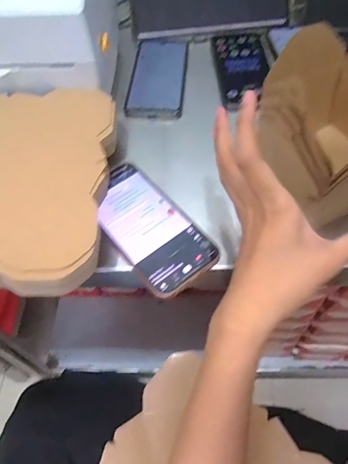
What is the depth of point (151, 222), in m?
0.370
